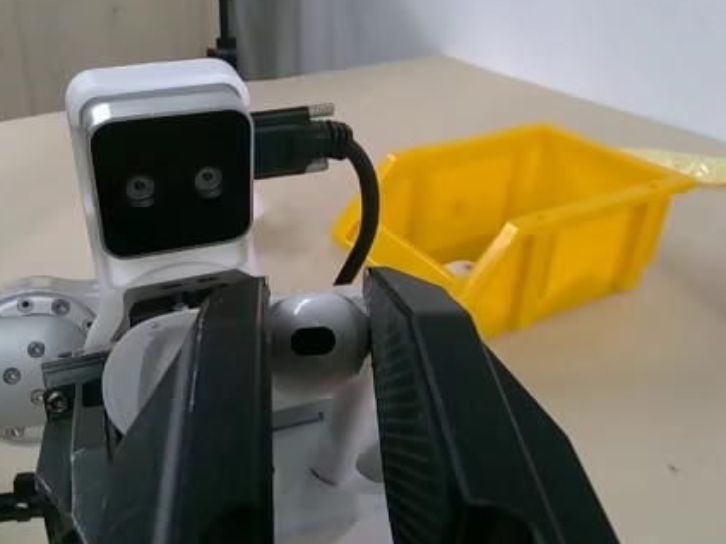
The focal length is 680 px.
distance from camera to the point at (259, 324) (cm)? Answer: 7.8 centimeters.
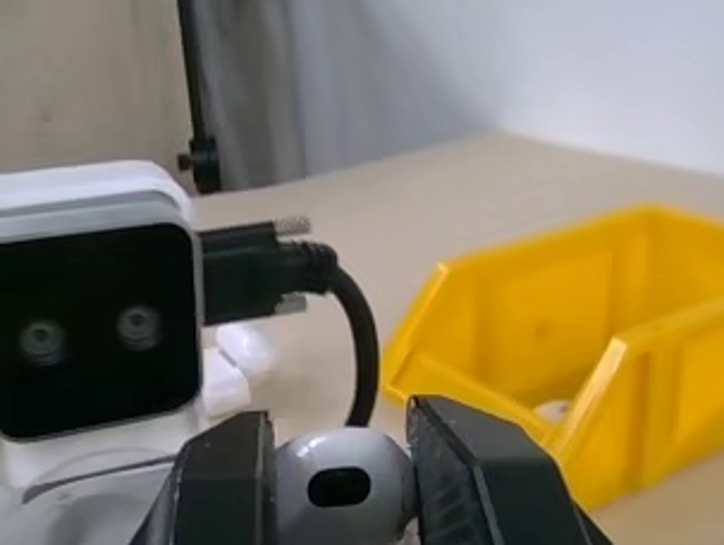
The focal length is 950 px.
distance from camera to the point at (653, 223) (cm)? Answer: 50.1 centimeters.
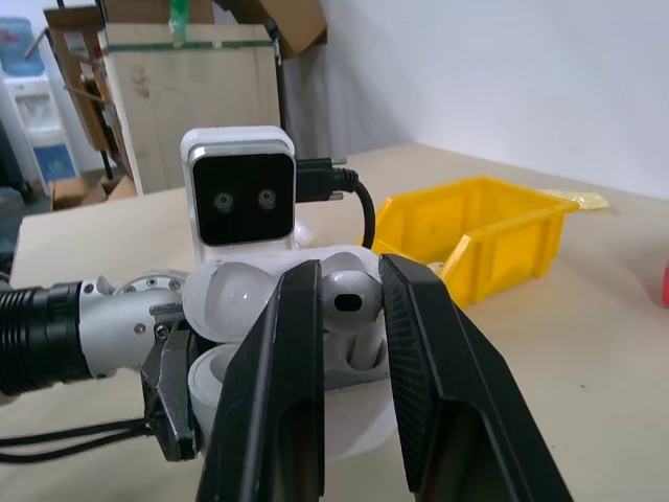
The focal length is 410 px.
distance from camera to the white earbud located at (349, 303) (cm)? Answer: 9.4 centimeters.
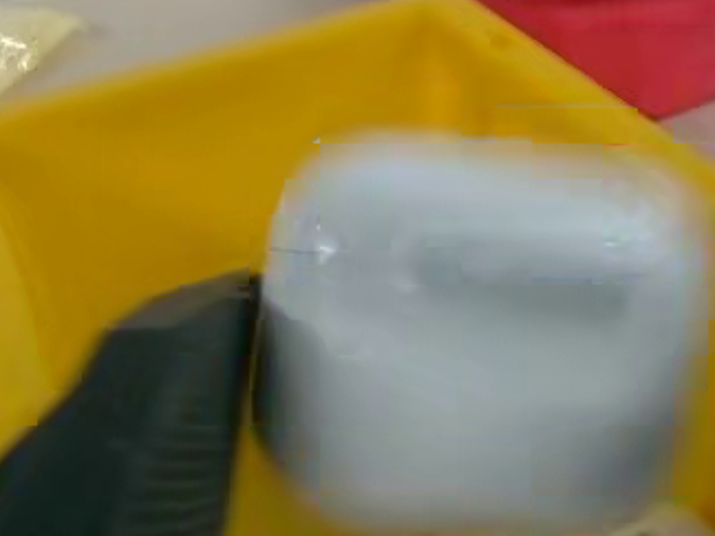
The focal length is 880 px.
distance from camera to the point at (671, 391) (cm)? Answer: 8.8 centimeters.
